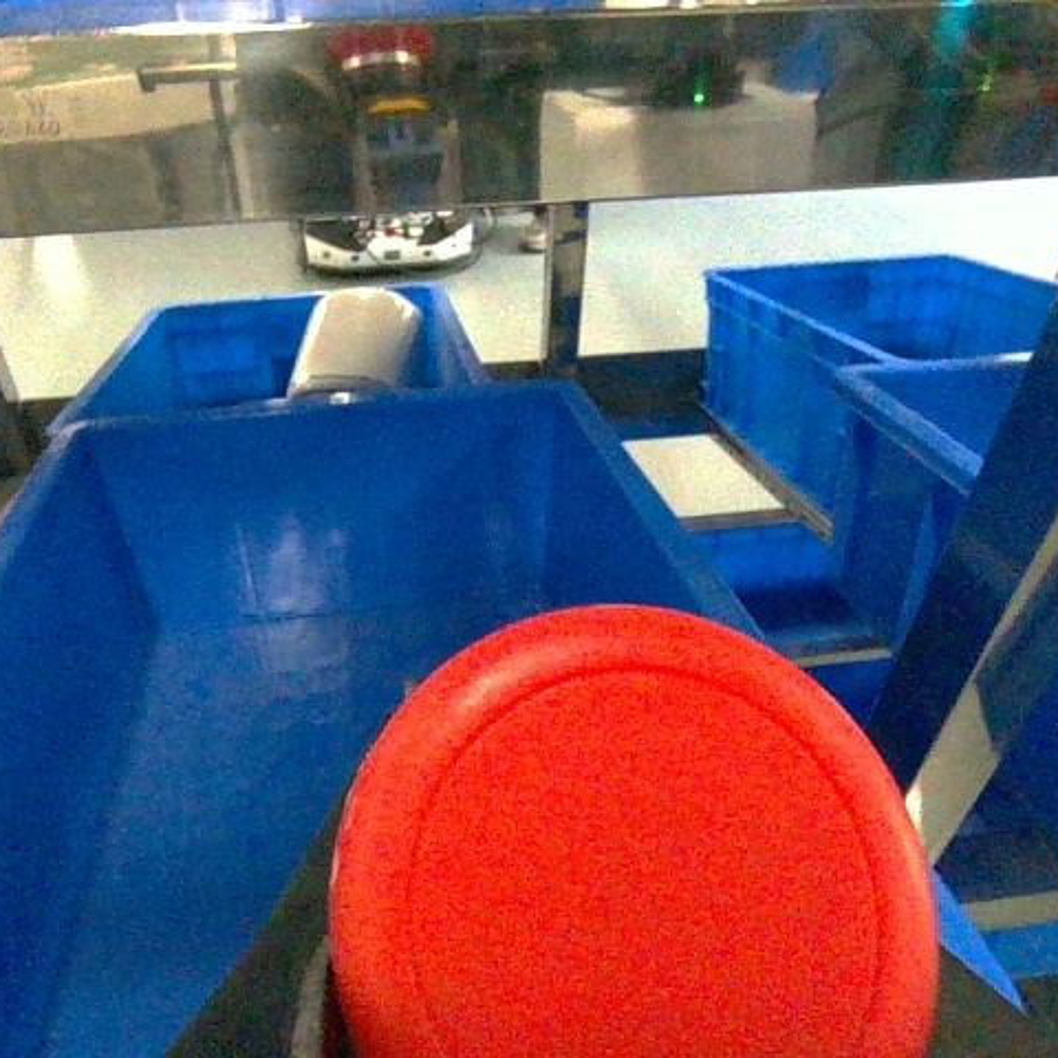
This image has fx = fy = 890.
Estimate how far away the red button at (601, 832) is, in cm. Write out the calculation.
Physical size ≈ 4.1 cm
Edge pixels: (342, 832), (913, 832)
Size in the image = 913 - 342 = 571 px
Depth = focal length × physical size / size in the image = 890 × 4.1 / 571 = 6.4 cm
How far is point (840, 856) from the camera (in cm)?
6.2
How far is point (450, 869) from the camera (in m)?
0.062
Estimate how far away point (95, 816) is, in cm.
51.8
